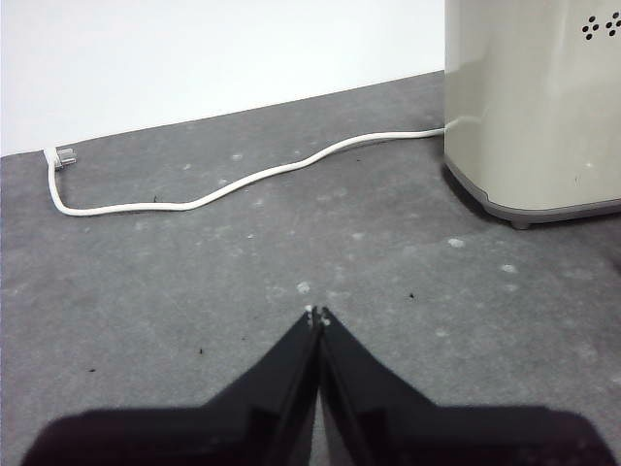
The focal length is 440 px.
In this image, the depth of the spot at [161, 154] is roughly 61.7 centimeters.
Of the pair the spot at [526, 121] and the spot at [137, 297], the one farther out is the spot at [137, 297].
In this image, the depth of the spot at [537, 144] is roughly 29.8 centimeters.
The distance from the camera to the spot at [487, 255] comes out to 32.6 centimeters.
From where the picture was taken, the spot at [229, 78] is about 72.2 centimeters away.
